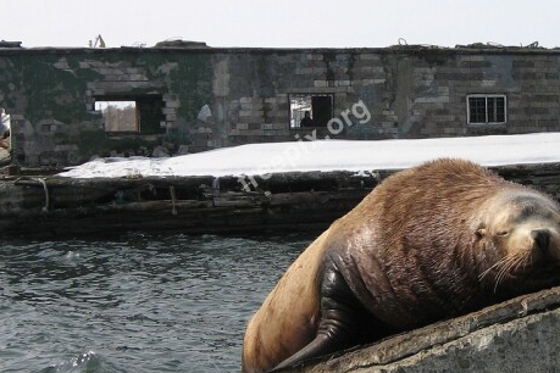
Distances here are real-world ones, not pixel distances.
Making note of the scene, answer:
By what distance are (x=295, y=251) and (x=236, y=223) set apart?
2.70m

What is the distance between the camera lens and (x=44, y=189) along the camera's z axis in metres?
18.9

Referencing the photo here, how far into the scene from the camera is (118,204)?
18.8 meters

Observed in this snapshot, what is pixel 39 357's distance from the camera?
29.4ft

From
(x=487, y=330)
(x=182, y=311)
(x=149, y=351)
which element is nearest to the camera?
(x=487, y=330)

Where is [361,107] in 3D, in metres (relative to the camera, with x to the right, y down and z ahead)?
(2.18, -2.10, 25.71)

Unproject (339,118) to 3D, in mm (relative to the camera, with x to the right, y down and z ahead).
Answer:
(1600, -1810, 25805)

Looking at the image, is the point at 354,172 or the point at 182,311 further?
the point at 354,172

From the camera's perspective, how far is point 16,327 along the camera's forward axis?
34.8 feet

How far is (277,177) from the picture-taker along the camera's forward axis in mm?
18758

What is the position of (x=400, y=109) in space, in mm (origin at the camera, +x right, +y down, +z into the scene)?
(3243, -2081, 25831)

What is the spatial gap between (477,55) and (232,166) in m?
9.43

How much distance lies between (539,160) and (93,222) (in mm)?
8788

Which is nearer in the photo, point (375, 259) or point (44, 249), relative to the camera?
point (375, 259)

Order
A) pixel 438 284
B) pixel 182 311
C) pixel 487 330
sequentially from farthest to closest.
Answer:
pixel 182 311, pixel 438 284, pixel 487 330

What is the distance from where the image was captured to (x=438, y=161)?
5115 mm

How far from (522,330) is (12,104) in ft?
76.1

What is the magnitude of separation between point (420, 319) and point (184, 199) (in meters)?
14.8

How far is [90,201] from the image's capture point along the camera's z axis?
18929 mm

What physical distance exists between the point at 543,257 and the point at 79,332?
7212 millimetres

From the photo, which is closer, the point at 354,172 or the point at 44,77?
the point at 354,172

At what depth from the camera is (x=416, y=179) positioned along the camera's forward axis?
4.87 meters

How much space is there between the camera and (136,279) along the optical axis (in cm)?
1377
